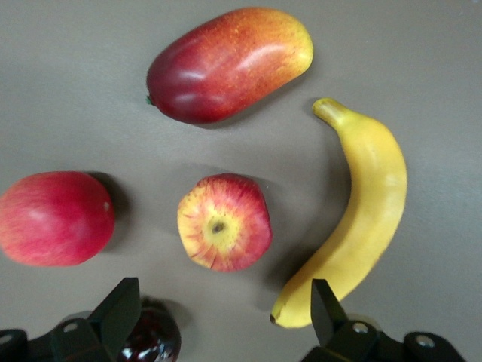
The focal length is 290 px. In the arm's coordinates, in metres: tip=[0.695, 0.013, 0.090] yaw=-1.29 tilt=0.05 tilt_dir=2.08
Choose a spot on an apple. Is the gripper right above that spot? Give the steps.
Apple: at (224, 222)
Going straight down, the gripper lands at: (231, 269)
Error right in the picture ≈ -0.004 m
Error up in the picture ≈ 0.033 m
Picture right, in the arm's axes = (cos(yaw), sin(yaw)) = (cos(-1.29), sin(-1.29)) = (0.277, -0.961)
Picture up, in the arm's axes = (-sin(yaw), cos(yaw)) = (0.961, 0.277)
Move = error right * picture right + error up * picture up = -0.004 * (0.277, -0.961) + 0.033 * (0.961, 0.277) = (0.031, 0.013) m
Goal = tip + move = (0.695, 0.013) + (0.031, 0.013) = (0.726, 0.026) m
Distance to move = sqrt(0.031^2 + 0.013^2) = 0.034 m
Lined up (within 0.02 m)? 0.034 >= 0.02, so no
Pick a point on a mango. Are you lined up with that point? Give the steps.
Mango: at (230, 64)
Going straight down, the gripper lands at: (231, 269)
Error right in the picture ≈ 0.003 m
Error up in the picture ≈ 0.137 m
Picture right, in the arm's axes = (cos(yaw), sin(yaw)) = (cos(-1.29), sin(-1.29)) = (0.277, -0.961)
Picture up, in the arm's axes = (-sin(yaw), cos(yaw)) = (0.961, 0.277)
Move = error right * picture right + error up * picture up = 0.003 * (0.277, -0.961) + 0.137 * (0.961, 0.277) = (0.132, 0.035) m
Goal = tip + move = (0.695, 0.013) + (0.132, 0.035) = (0.827, 0.048) m
Distance to move = sqrt(0.132^2 + 0.035^2) = 0.137 m
Lined up (within 0.02 m)? 0.137 >= 0.02, so no
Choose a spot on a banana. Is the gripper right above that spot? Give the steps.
Banana: at (361, 219)
Going straight down, the gripper lands at: (231, 269)
Error right in the picture ≈ 0.097 m
Error up in the picture ≈ 0.028 m
Picture right, in the arm's axes = (cos(yaw), sin(yaw)) = (cos(-1.29), sin(-1.29)) = (0.277, -0.961)
Picture up, in the arm's axes = (-sin(yaw), cos(yaw)) = (0.961, 0.277)
Move = error right * picture right + error up * picture up = 0.097 * (0.277, -0.961) + 0.028 * (0.961, 0.277) = (0.054, -0.085) m
Goal = tip + move = (0.695, 0.013) + (0.054, -0.085) = (0.749, -0.072) m
Distance to move = sqrt(0.054^2 + (-0.085)^2) = 0.101 m
Lined up (within 0.02 m)? 0.101 >= 0.02, so no
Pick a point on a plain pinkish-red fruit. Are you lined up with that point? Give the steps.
Plain pinkish-red fruit: at (55, 217)
Going straight down, the gripper lands at: (231, 269)
Error right in the picture ≈ -0.119 m
Error up in the picture ≈ 0.038 m
Picture right, in the arm's axes = (cos(yaw), sin(yaw)) = (cos(-1.29), sin(-1.29)) = (0.277, -0.961)
Picture up, in the arm's axes = (-sin(yaw), cos(yaw)) = (0.961, 0.277)
Move = error right * picture right + error up * picture up = -0.119 * (0.277, -0.961) + 0.038 * (0.961, 0.277) = (0.004, 0.125) m
Goal = tip + move = (0.695, 0.013) + (0.004, 0.125) = (0.699, 0.138) m
Distance to move = sqrt(0.004^2 + 0.125^2) = 0.125 m
Lined up (within 0.02 m)? 0.125 >= 0.02, so no
